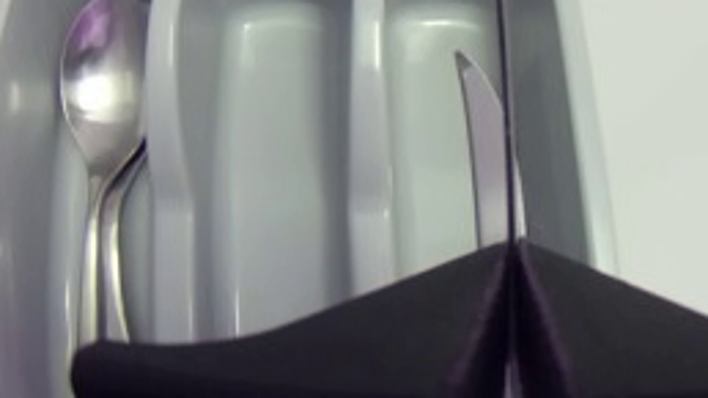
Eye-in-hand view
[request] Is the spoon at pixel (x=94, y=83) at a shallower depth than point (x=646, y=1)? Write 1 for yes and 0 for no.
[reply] 1
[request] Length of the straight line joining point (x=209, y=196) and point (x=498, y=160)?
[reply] 0.106 m
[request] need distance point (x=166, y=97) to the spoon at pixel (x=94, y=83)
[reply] 0.044 m
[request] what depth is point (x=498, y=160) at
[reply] 0.227 m
